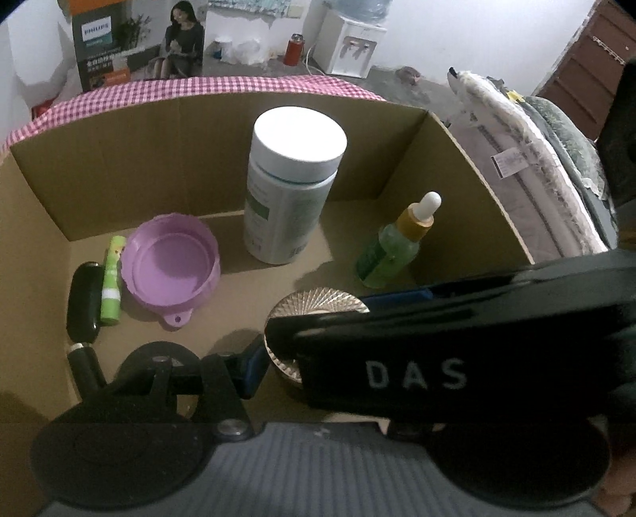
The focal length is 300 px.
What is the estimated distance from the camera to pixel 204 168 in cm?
18.8

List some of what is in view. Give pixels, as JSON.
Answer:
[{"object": "black bar marked DAS", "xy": [456, 350]}]

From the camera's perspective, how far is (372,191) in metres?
0.27

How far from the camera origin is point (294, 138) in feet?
0.47

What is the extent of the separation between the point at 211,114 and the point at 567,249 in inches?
21.93

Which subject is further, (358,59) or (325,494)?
(358,59)

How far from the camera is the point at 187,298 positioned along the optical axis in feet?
0.58

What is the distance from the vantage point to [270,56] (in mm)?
1390

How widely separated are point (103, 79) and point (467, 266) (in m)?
1.13

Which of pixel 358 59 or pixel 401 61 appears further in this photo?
pixel 401 61

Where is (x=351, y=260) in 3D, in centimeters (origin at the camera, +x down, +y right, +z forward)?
(-1.1, 2.7, 24.7)

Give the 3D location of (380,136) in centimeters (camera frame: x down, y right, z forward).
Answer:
(-10.7, 4.8, 21.2)

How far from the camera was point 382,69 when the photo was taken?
65.18 inches

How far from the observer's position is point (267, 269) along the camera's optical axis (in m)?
0.23

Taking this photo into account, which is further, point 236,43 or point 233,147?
point 236,43

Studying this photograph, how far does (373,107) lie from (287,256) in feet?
0.42

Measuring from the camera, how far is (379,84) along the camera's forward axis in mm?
1523
